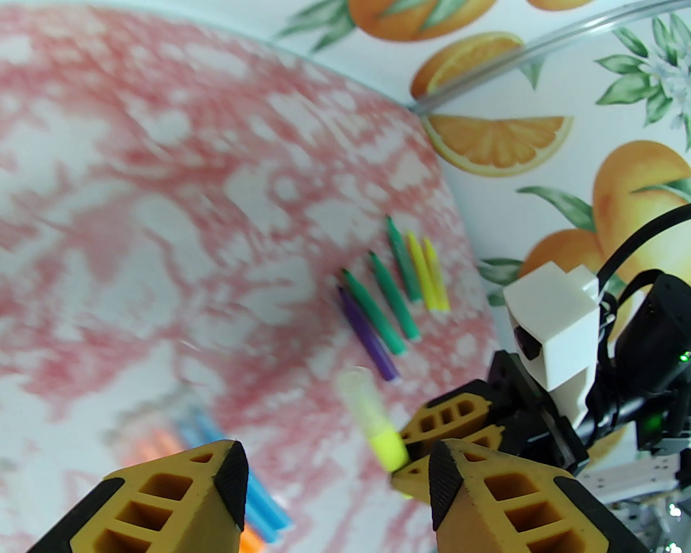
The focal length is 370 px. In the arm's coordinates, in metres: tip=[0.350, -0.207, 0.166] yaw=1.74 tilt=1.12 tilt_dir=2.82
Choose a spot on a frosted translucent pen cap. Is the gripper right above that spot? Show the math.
Frosted translucent pen cap: pixel (356, 389)
Spot straight below the gripper: (144, 430)
Gap right in the picture ≈ 0.045 m
Gap up in the picture ≈ 0.024 m
Picture right, in the arm's axes = (cos(yaw), sin(yaw)) = (cos(1.74), sin(1.74)) = (-0.168, 0.986)
Picture up, in the arm's axes = (-sin(yaw), cos(yaw)) = (-0.986, -0.168)
Move = gap right × picture right + gap up × picture up = 0.045 × (-0.168, 0.986) + 0.024 × (-0.986, -0.168) = (-0.031, 0.040) m
Target = tip + move = (0.350, -0.207) + (-0.031, 0.040) = (0.319, -0.167) m
Distance to move = √((-0.031)² + 0.040²) = 0.051 m
Lined up (within 0.02 m)? 0.051 ≥ 0.02, so no
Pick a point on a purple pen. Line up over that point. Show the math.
Purple pen: pixel (353, 314)
Spot straight below the gripper: (144, 430)
Gap right in the picture ≈ 0.193 m
Gap up in the picture ≈ 0.127 m
Picture right, in the arm's axes = (cos(yaw), sin(yaw)) = (cos(1.74), sin(1.74)) = (-0.168, 0.986)
Picture up, in the arm's axes = (-sin(yaw), cos(yaw)) = (-0.986, -0.168)
Move = gap right × picture right + gap up × picture up = 0.193 × (-0.168, 0.986) + 0.127 × (-0.986, -0.168) = (-0.158, 0.169) m
Target = tip + move = (0.350, -0.207) + (-0.158, 0.169) = (0.192, -0.038) m
Distance to move = √((-0.158)² + 0.169²) = 0.231 m
Lined up before moving (within 0.02 m)? 0.231 ≥ 0.02, so no
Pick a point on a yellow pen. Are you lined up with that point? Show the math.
Yellow pen: pixel (416, 252)
Spot straight below the gripper: (144, 430)
Gap right in the picture ≈ 0.323 m
Gap up in the picture ≈ 0.245 m
Picture right, in the arm's axes = (cos(yaw), sin(yaw)) = (cos(1.74), sin(1.74)) = (-0.168, 0.986)
Picture up, in the arm's axes = (-sin(yaw), cos(yaw)) = (-0.986, -0.168)
Move = gap right × picture right + gap up × picture up = 0.323 × (-0.168, 0.986) + 0.245 × (-0.986, -0.168) = (-0.296, 0.277) m
Target = tip + move = (0.350, -0.207) + (-0.296, 0.277) = (0.054, 0.070) m
Distance to move = √((-0.296)² + 0.277²) = 0.405 m
Lined up (within 0.02 m)? 0.405 ≥ 0.02, so no
